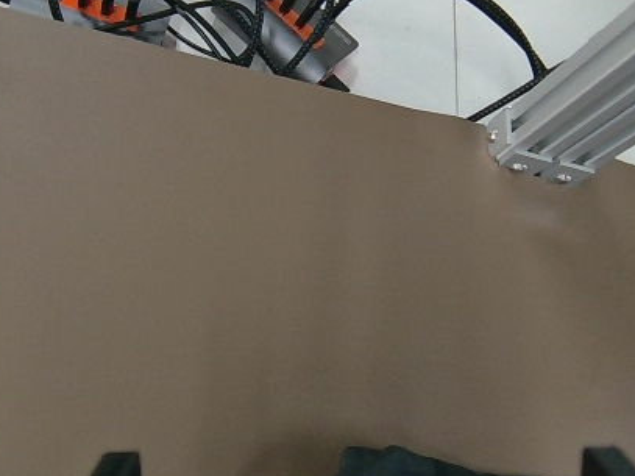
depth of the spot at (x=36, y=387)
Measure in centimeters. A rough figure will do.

~32 cm.

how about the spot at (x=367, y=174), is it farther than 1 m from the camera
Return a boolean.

False

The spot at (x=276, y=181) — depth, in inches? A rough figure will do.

~16 in.

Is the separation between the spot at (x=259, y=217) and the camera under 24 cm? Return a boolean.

False

